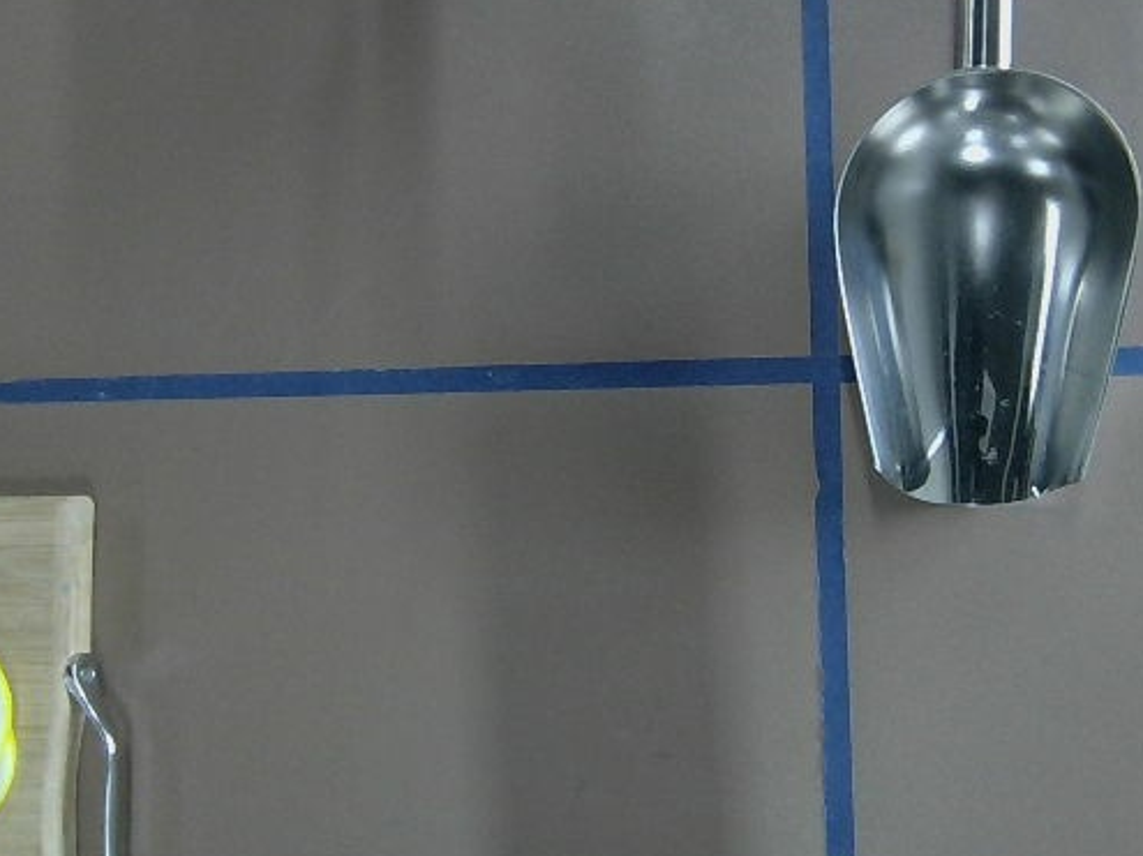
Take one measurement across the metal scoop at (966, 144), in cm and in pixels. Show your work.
Actual span: about 8.5 cm
Edges: (857, 144), (1127, 144)
Span in pixels = 1127 - 857 = 270 px
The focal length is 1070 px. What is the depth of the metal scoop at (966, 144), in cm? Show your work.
Depth = focal length * actual span / span in pixels = 1070 * 8.5 / 270 = 33.7 cm
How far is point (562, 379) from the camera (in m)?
0.406
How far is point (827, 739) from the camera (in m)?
0.380
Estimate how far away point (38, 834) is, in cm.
40.2
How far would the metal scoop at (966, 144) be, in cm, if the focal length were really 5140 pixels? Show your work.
Depth = focal length * actual span / span in pixels = 5140 * 8.5 / 270 = 161.8 cm
